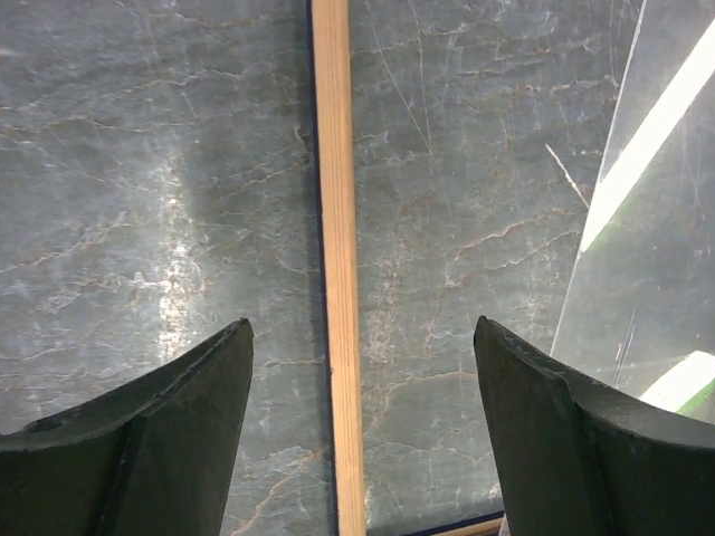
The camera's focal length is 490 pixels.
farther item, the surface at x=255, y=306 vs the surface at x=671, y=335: the surface at x=671, y=335
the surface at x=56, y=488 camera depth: 6 centimeters
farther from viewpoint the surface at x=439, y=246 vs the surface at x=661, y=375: the surface at x=661, y=375
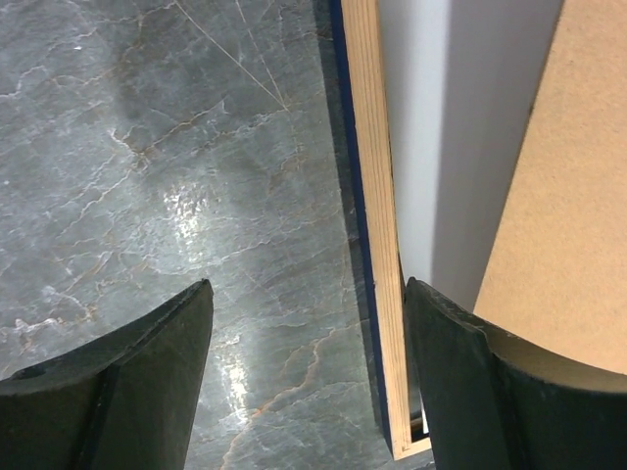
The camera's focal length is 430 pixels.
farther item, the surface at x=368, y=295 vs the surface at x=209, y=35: the surface at x=368, y=295
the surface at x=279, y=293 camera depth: 24 centimeters
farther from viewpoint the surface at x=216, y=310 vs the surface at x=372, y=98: the surface at x=216, y=310
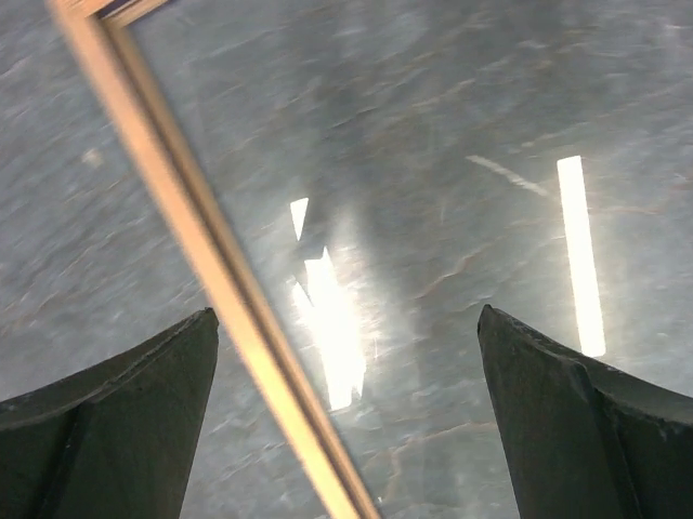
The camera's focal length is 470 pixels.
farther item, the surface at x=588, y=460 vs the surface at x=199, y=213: the surface at x=199, y=213
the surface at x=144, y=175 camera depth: 25 centimeters
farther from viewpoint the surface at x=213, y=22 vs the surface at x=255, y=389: the surface at x=255, y=389
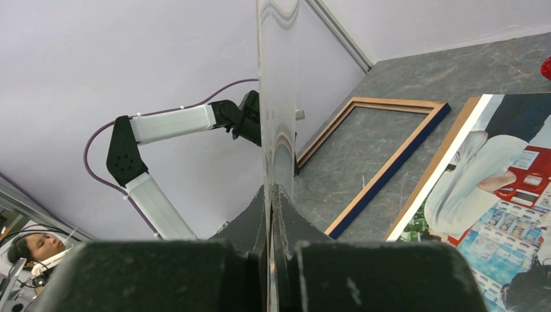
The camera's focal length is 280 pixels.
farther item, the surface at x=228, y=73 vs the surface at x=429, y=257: the surface at x=228, y=73
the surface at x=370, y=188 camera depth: 51 centimeters
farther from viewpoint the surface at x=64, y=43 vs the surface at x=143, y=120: the surface at x=64, y=43
